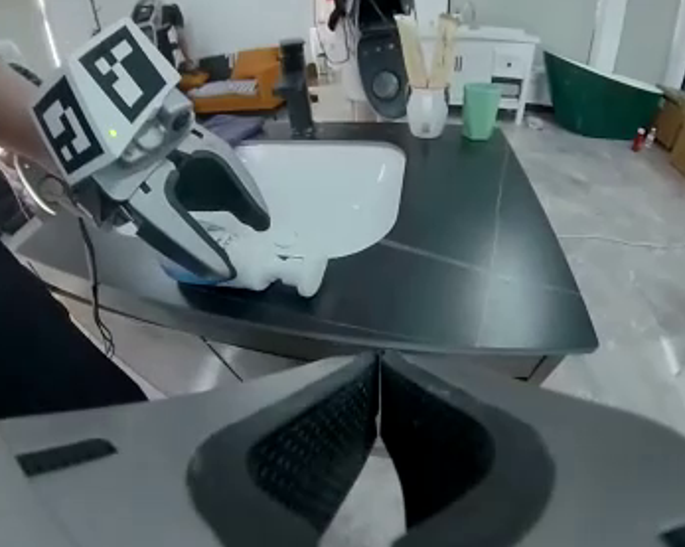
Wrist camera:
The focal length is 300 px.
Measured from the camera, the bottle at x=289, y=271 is 26 cm away.
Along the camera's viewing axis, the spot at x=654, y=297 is 92 cm out.
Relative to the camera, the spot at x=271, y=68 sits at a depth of 244 cm.
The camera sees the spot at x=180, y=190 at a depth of 26 cm.
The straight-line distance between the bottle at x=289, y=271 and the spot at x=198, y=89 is 340 cm.
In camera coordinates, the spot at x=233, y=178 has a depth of 26 cm.
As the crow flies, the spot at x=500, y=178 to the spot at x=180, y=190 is 40 cm.
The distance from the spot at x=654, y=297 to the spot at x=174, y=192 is 165 cm.
